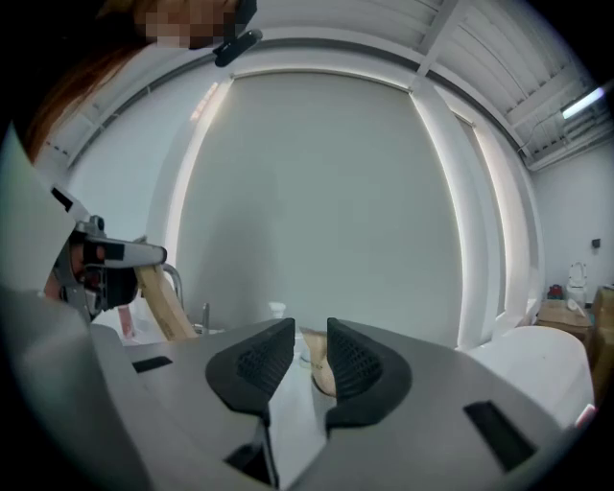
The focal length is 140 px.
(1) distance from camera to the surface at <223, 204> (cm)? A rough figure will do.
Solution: 63 centimeters
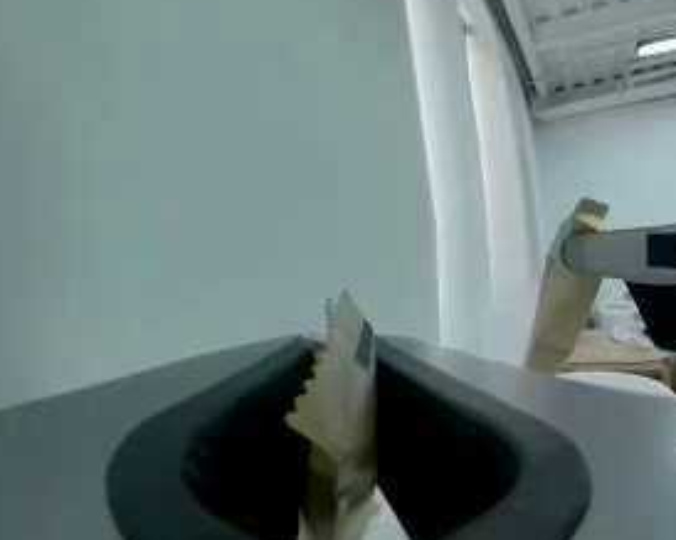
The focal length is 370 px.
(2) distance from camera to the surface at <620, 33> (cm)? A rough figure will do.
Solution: 240 centimeters
